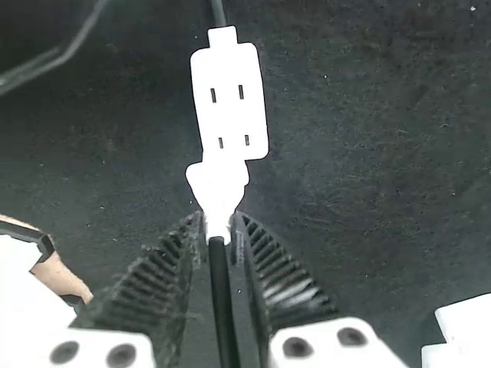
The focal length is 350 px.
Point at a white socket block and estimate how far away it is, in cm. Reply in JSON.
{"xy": [228, 92], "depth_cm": 14.2}
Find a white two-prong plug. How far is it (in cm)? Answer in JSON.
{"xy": [219, 188], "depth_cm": 13.8}
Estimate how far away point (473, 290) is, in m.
0.221
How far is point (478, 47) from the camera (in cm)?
15.6
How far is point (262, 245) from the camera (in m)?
0.112
